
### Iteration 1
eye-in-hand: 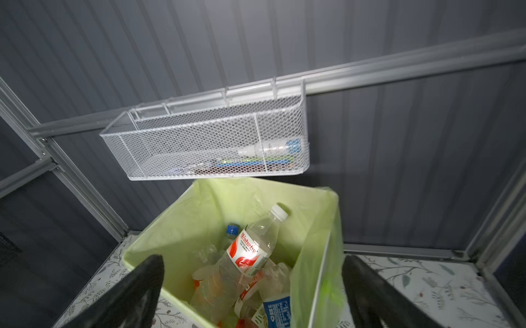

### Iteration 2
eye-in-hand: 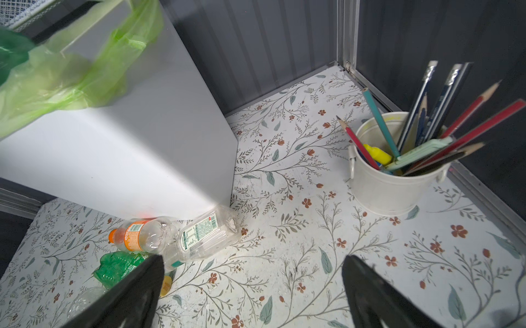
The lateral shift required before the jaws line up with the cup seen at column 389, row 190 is 16.6 cm to the right.

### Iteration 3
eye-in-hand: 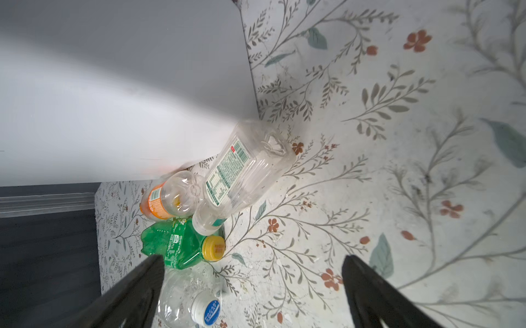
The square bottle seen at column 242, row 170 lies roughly 8.6 cm from the fingertips.
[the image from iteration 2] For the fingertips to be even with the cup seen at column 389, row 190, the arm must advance 11.8 cm.
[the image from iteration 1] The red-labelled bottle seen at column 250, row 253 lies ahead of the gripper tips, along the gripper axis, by 15.4 cm.
